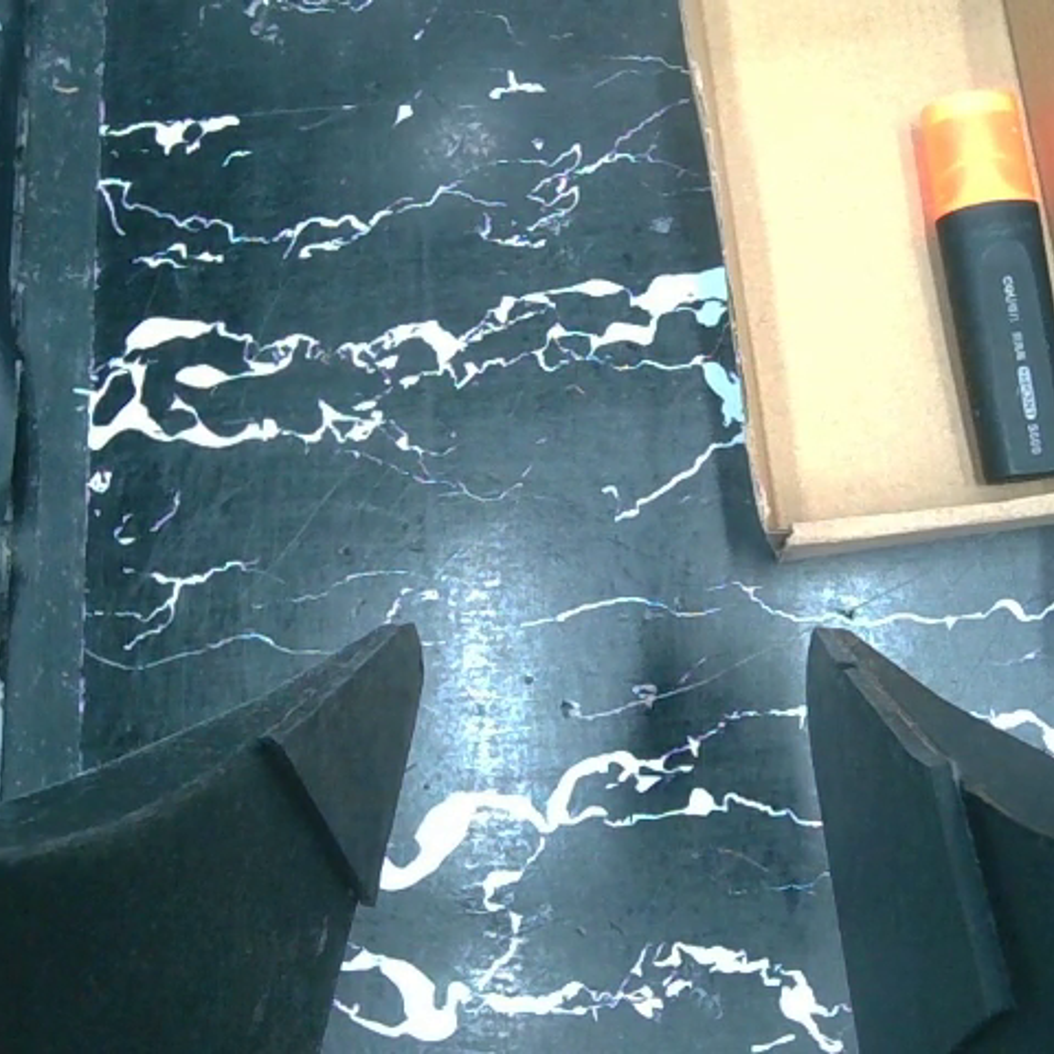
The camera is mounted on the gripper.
Tell me if the marker would slide into a 0.01 meters opening without touching the sides. (yes/no)

No

How long is the marker, measured along its longest visible side, in m?

Approx. 0.105 meters

